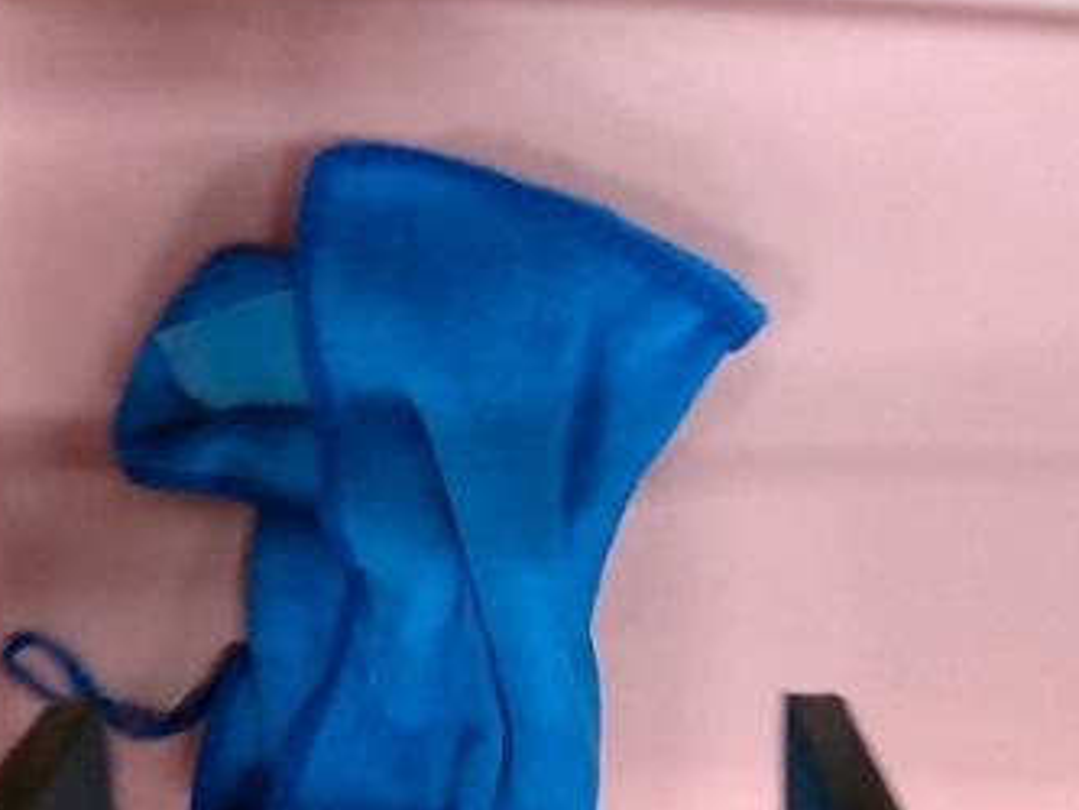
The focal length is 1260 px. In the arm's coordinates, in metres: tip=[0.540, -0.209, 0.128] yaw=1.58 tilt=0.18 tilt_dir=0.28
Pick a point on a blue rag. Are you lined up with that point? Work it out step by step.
Blue rag: pixel (439, 396)
Where the gripper would land: (447, 452)
Gap right in the image ≈ -0.001 m
Gap up in the image ≈ 0.011 m
Image right, in the arm's axes = (cos(yaw), sin(yaw)) = (cos(1.58), sin(1.58)) = (-0.009, 1.000)
Image up, in the arm's axes = (-sin(yaw), cos(yaw)) = (-1.000, -0.009)
Move = gap right * image right + gap up * image up = -0.001 * (-0.009, 1.000) + 0.011 * (-1.000, -0.009) = (-0.011, -0.001) m
Target = tip + move = (0.540, -0.209) + (-0.011, -0.001) = (0.529, -0.210) m
Distance to move = sqrt((-0.011)^2 + (-0.001)^2) = 0.011 m
Lined up (within 0.02 m)? 0.011 < 0.02, so yes
